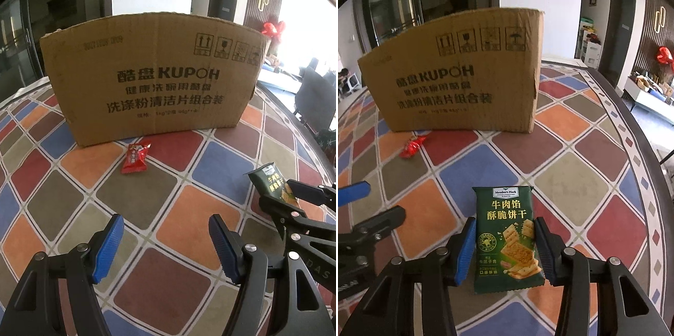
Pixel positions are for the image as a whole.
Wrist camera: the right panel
The distance from the camera to the green cracker packet @ column 507, row 240 is 0.106 meters.
The range from the camera to the spot at pixel column 584, row 116 is 0.229 meters.
The depth at the spot at pixel column 562, row 289 is 0.100 meters.
Between the spot at pixel column 441, row 194 and the green cracker packet @ column 507, row 240, the distance is 0.089 meters.
